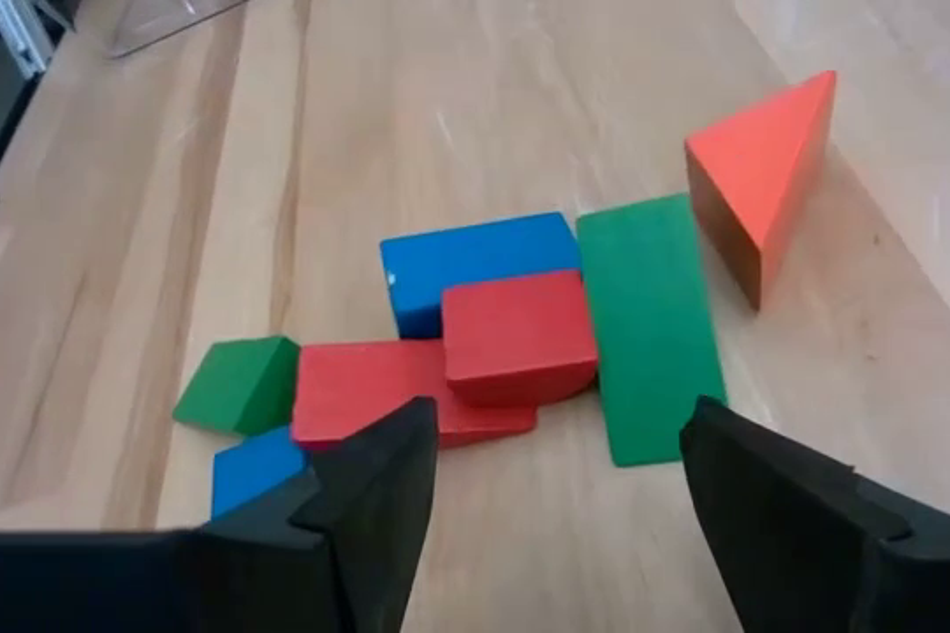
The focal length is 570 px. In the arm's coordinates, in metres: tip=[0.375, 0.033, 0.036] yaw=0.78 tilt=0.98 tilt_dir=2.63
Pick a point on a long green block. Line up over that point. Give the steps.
Long green block: at (641, 257)
Spot straight below the gripper: (618, 479)
Gap right in the picture ≈ 0.015 m
Gap up in the picture ≈ 0.048 m
Picture right, in the arm's axes = (cos(yaw), sin(yaw)) = (cos(0.78), sin(0.78)) = (0.711, 0.703)
Picture up, in the arm's axes = (-sin(yaw), cos(yaw)) = (-0.703, 0.711)
Move = gap right · picture right + gap up · picture up = 0.015 · (0.711, 0.703) + 0.048 · (-0.703, 0.711) = (-0.023, 0.045) m
Target = tip + move = (0.375, 0.033) + (-0.023, 0.045) = (0.352, 0.078) m
Length of the move = √((-0.023)² + 0.045²) = 0.051 m
Lined up to begin with (within 0.02 m)? 0.051 ≥ 0.02, so no
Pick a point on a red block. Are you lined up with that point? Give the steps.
Red block: at (519, 341)
Spot straight below the gripper: (618, 479)
Gap right in the picture ≈ -0.017 m
Gap up in the picture ≈ 0.030 m
Picture right, in the arm's axes = (cos(yaw), sin(yaw)) = (cos(0.78), sin(0.78)) = (0.711, 0.703)
Picture up, in the arm's axes = (-sin(yaw), cos(yaw)) = (-0.703, 0.711)
Move = gap right · picture right + gap up · picture up = -0.017 · (0.711, 0.703) + 0.030 · (-0.703, 0.711) = (-0.033, 0.009) m
Target = tip + move = (0.375, 0.033) + (-0.033, 0.009) = (0.342, 0.042) m
Length of the move = √((-0.033)² + 0.009²) = 0.034 m
Lined up (within 0.02 m)? 0.034 ≥ 0.02, so no
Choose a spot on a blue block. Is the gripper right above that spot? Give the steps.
Blue block: at (254, 466)
Spot straight below the gripper: (618, 479)
Gap right in the picture ≈ -0.094 m
Gap up in the picture ≈ 0.006 m
Picture right, in the arm's axes = (cos(yaw), sin(yaw)) = (cos(0.78), sin(0.78)) = (0.711, 0.703)
Picture up, in the arm's axes = (-sin(yaw), cos(yaw)) = (-0.703, 0.711)
Move = gap right · picture right + gap up · picture up = -0.094 · (0.711, 0.703) + 0.006 · (-0.703, 0.711) = (-0.071, -0.062) m
Target = tip + move = (0.375, 0.033) + (-0.071, -0.062) = (0.304, -0.029) m
Length of the move = √((-0.071)² + (-0.062)²) = 0.094 m
Lined up (within 0.02 m)? 0.094 ≥ 0.02, so no
